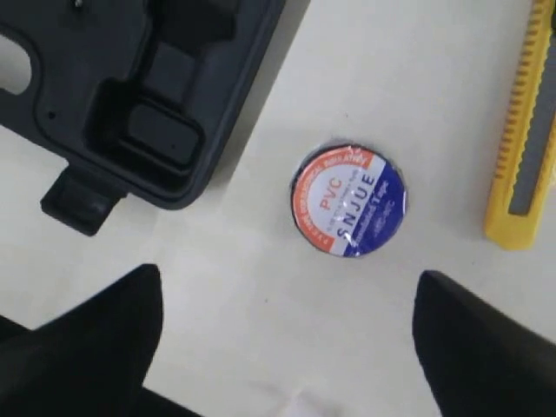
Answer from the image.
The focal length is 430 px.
Prompt: the labelled tape roll how wide
Report lengths in meters. Roughly is fine. Tell me briefly.
Response: About 0.05 meters.

Prompt: How far would I have to move to get from the knife seen at (524, 138) to the labelled tape roll seen at (349, 201) in a straight line? Report lengths in meters. Roughly is fine. Tell me briefly.
Response: Somewhere around 0.08 meters.

